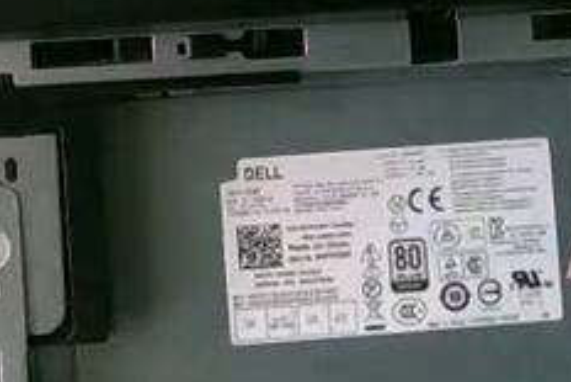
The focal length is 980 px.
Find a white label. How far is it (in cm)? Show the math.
Location: (402, 240)
Edge pixels: (224, 254), (555, 229)
Apparent size = √((555 - 224)² + (254 - 229)²) = 332 px
Actual size ≈ 7.7 cm
Distance from the camera = focal length × actual size / apparent size = 980 × 7.7 / 332 = 22.7 cm
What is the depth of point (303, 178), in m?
0.226
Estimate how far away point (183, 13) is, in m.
0.215
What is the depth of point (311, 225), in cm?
22.5
